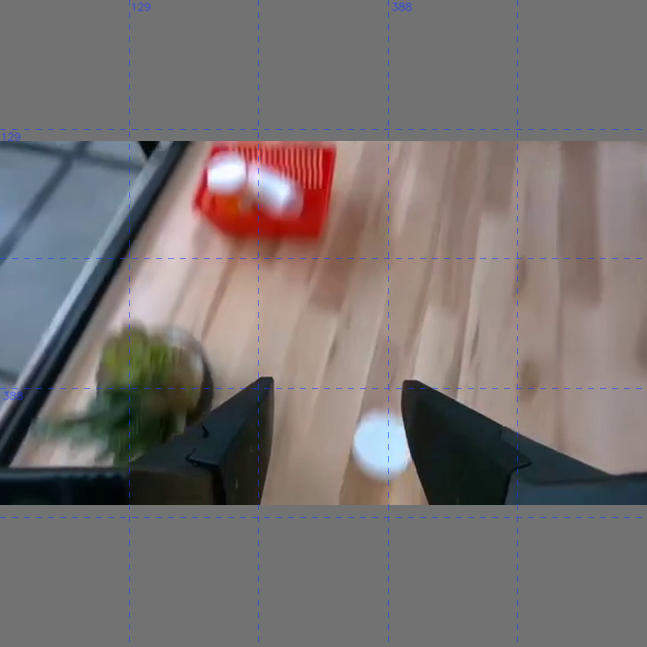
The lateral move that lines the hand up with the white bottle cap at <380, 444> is 0.043 m to the right.
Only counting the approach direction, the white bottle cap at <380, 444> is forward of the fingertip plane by 0.132 m.
